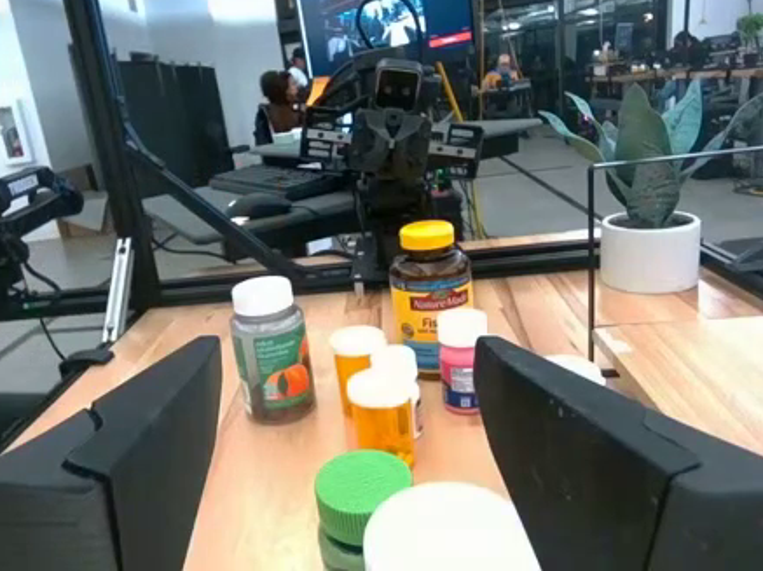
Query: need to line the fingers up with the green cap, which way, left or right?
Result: right
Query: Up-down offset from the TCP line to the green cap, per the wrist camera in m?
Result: 0.13 down
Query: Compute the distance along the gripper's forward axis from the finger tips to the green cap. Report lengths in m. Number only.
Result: 0.10
